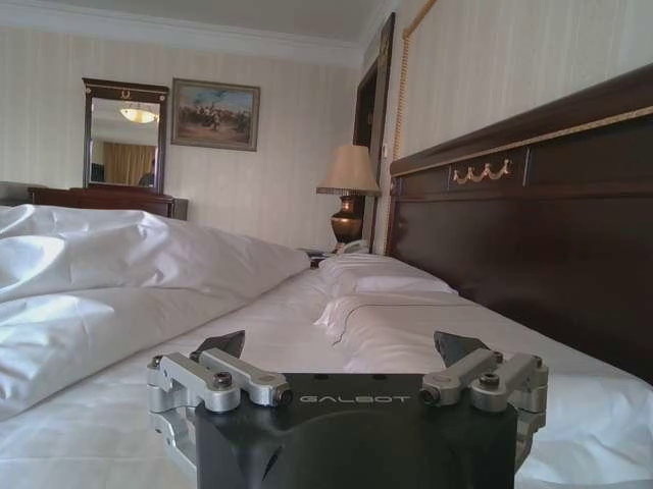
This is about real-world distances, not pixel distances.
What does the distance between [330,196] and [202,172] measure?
1.248 metres

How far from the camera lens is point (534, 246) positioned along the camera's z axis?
1001 millimetres

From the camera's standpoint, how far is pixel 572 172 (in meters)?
0.881

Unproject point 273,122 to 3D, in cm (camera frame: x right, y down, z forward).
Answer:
(-46.3, -120.6, 383.2)

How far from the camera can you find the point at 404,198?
80.37 inches

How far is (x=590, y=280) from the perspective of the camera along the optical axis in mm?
818

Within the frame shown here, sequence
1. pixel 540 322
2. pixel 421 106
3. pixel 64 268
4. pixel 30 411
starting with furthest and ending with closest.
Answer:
1. pixel 421 106
2. pixel 540 322
3. pixel 64 268
4. pixel 30 411

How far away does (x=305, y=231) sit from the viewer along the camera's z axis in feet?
13.033

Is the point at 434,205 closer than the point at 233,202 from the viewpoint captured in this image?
Yes

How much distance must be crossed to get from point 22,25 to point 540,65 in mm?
4301

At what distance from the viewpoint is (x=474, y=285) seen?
1.287 metres

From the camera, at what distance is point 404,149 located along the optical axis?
2241 mm

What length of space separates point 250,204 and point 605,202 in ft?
11.036

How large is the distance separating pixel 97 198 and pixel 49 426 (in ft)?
10.511

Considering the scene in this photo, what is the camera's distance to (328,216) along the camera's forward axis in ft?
13.058

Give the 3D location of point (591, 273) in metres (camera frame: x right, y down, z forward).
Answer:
(0.555, 0.053, 0.816)

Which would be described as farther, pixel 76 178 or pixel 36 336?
pixel 76 178
